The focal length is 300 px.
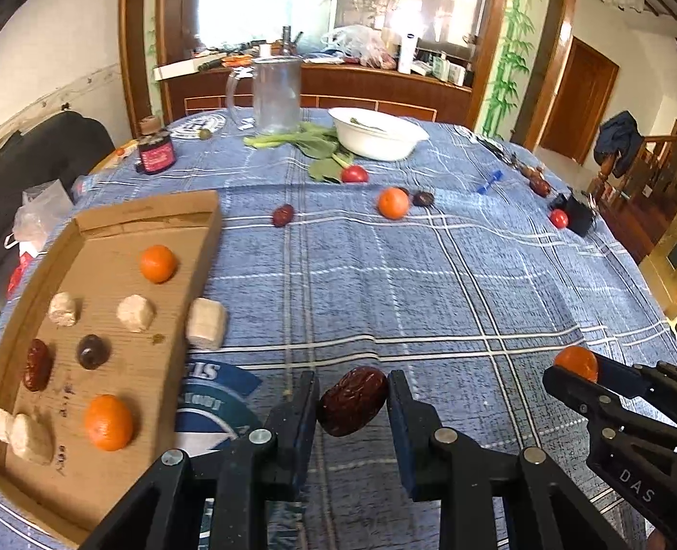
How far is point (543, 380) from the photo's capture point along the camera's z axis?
136mm

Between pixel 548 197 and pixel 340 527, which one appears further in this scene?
pixel 548 197

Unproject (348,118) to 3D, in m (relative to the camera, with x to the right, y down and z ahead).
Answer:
(0.014, -0.259, 0.440)

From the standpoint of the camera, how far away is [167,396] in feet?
0.463

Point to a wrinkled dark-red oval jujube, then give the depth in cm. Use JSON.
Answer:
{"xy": [353, 401], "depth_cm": 10.3}

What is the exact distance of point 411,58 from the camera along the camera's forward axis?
76.6 centimetres

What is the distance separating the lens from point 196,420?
156 mm

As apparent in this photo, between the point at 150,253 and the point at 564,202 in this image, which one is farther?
the point at 564,202

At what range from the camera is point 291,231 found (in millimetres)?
290

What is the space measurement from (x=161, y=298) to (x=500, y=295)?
30.2 cm

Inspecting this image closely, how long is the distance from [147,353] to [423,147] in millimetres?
507

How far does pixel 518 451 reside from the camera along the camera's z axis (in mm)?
147

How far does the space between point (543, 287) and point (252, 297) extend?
0.919 ft

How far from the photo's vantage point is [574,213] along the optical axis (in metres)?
0.341

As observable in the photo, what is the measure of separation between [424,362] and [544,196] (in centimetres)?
42.9

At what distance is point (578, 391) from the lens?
10.9cm

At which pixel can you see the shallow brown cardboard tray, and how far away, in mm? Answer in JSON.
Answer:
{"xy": [113, 220], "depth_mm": 262}

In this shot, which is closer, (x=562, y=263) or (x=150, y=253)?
(x=150, y=253)

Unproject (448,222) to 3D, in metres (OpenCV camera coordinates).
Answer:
(0.125, -0.062, 0.321)
